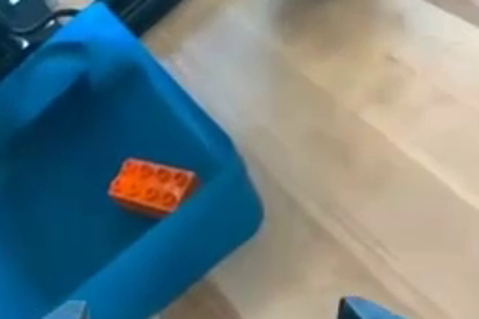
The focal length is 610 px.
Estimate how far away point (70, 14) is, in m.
0.556
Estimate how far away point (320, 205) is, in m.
0.368
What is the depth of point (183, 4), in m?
0.559
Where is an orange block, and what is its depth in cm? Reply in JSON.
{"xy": [153, 186], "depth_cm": 42.3}
